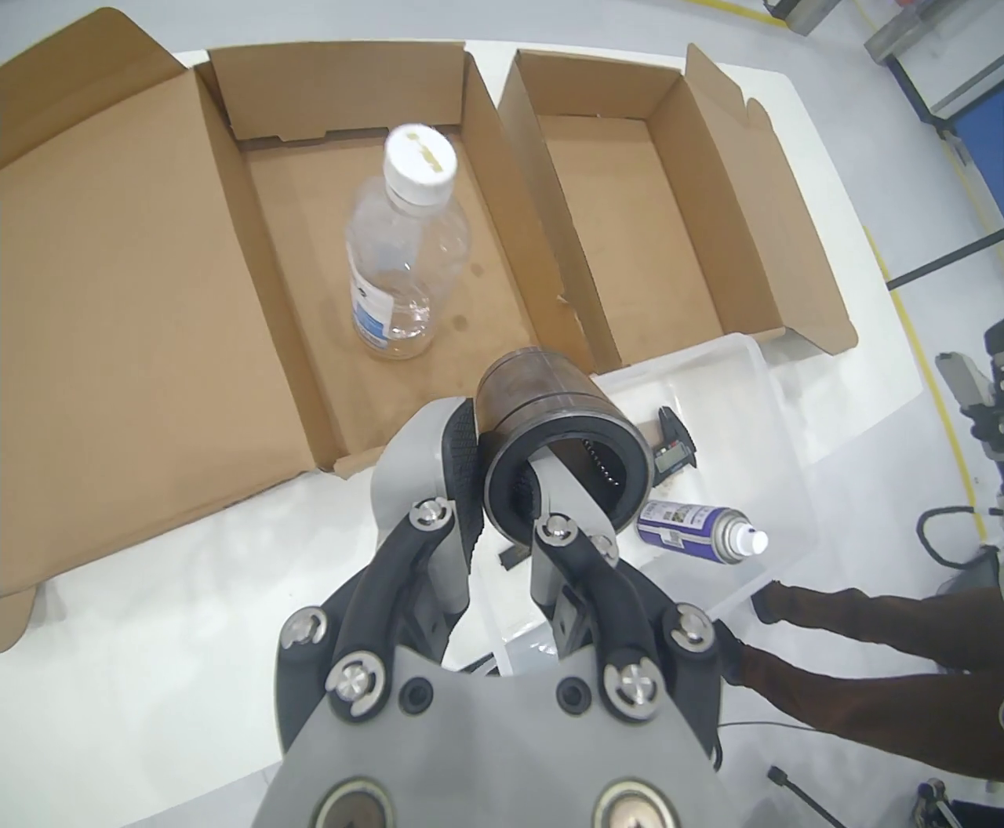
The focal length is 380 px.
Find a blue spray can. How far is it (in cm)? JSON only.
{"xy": [712, 533], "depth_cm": 28.0}
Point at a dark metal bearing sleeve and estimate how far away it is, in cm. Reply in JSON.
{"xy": [535, 401], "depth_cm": 12.3}
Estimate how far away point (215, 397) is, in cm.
23.0
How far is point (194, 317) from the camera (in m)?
0.23
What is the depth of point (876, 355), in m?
0.53
